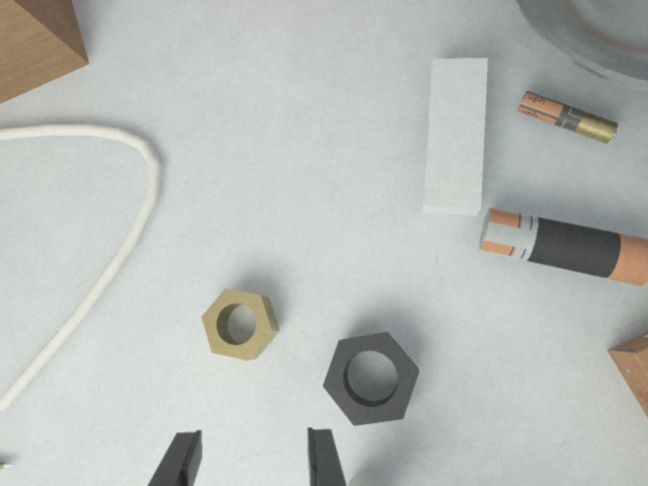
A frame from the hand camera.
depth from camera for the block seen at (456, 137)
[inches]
Depth: 10.0 in.
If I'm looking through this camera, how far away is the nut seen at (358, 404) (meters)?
0.236 m from the camera.
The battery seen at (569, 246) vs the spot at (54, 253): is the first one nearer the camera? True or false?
true
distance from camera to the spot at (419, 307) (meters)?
The camera is 0.259 m from the spot at (419, 307).
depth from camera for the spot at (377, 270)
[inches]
The camera is 10.4 in from the spot at (377, 270).
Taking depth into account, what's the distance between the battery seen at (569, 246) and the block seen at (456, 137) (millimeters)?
71 mm or so.
